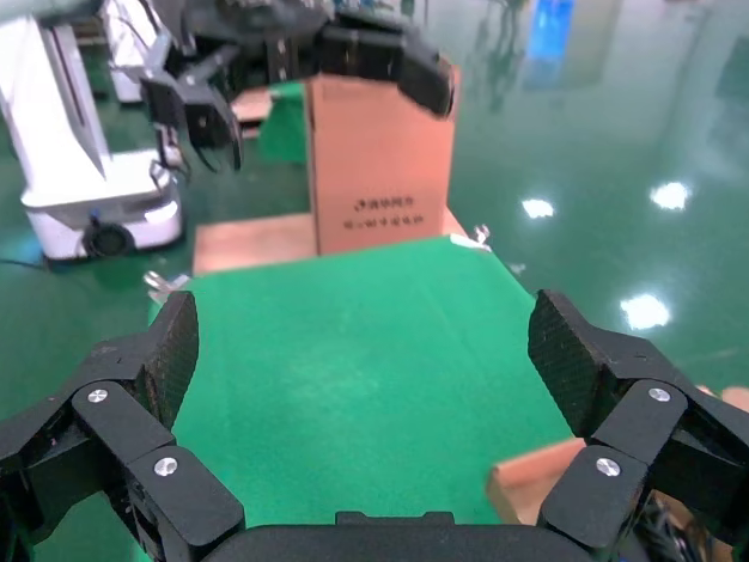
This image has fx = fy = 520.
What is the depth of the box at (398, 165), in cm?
125.4
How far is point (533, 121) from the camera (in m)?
2.523
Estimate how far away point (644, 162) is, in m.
2.175
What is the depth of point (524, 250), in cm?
171.9
